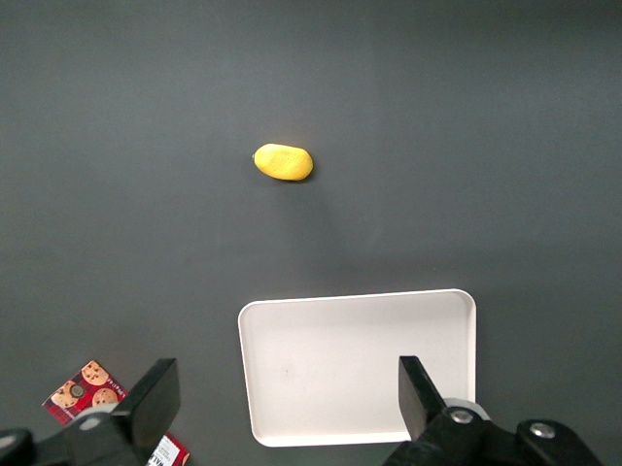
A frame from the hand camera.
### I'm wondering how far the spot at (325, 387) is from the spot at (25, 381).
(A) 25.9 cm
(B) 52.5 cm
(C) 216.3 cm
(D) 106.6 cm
(B) 52.5 cm

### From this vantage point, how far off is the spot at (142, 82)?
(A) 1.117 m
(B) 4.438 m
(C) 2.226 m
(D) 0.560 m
(D) 0.560 m

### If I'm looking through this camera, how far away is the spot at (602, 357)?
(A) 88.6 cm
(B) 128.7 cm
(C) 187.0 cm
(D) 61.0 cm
(D) 61.0 cm

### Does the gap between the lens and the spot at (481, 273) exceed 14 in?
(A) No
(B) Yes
(B) Yes

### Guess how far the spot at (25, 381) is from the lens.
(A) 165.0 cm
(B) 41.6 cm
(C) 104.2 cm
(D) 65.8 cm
(D) 65.8 cm

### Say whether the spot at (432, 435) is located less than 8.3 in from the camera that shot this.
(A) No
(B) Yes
(B) Yes

